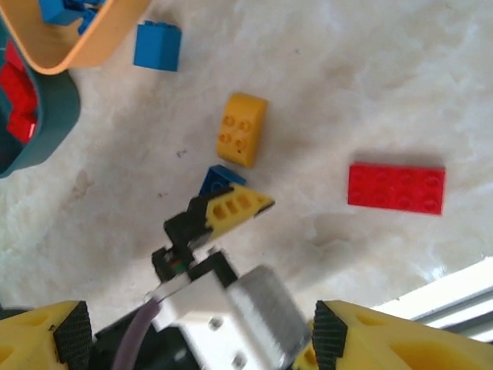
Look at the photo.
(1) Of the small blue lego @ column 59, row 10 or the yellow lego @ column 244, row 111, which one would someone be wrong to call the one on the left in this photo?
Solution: the yellow lego
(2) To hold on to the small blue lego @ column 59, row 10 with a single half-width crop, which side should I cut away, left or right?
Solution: right
